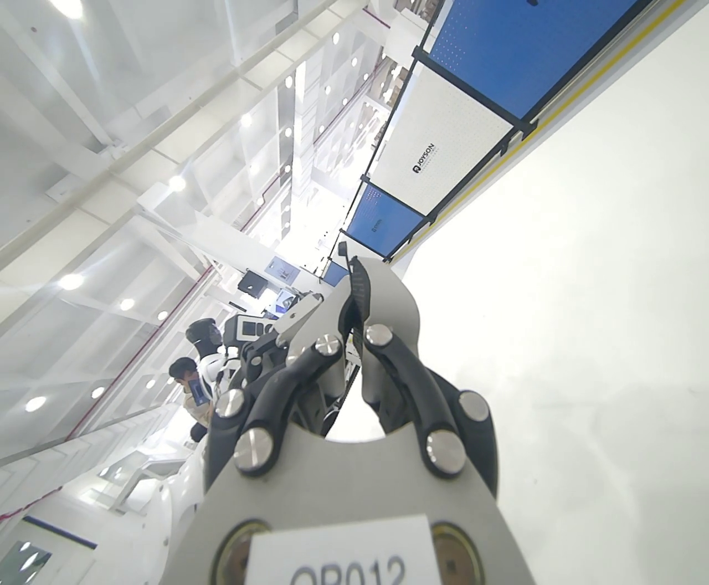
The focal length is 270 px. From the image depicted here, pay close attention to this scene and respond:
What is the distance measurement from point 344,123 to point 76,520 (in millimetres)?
11804

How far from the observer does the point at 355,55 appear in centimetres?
798.4

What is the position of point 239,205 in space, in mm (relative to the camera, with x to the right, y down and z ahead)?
(-3576, -2308, 7532)

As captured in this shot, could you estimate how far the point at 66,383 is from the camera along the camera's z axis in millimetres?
5848

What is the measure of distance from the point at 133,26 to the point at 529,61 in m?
7.121

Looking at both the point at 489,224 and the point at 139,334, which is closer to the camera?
the point at 489,224

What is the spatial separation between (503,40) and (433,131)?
76.5cm

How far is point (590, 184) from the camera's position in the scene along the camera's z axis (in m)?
0.250

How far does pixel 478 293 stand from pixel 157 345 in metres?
9.277

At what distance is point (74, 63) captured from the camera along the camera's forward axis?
4.262m

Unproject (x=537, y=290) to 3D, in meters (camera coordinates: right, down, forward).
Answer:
(0.173, 0.009, 0.241)

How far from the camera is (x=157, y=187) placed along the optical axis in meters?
4.861

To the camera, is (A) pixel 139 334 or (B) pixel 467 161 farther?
(A) pixel 139 334

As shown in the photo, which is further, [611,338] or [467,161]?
[467,161]

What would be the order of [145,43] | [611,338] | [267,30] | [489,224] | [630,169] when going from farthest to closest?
[267,30] → [145,43] → [489,224] → [630,169] → [611,338]

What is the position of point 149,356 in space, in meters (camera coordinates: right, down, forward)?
(-6.021, 2.172, 7.132)

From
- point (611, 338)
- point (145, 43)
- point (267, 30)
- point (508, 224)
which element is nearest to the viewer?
point (611, 338)

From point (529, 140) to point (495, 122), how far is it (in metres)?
0.343

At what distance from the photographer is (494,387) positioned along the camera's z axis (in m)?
0.226

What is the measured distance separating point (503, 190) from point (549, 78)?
215.1cm

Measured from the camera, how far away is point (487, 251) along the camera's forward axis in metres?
0.366

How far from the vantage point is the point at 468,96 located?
202.3 centimetres

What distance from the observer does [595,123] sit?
0.292 m
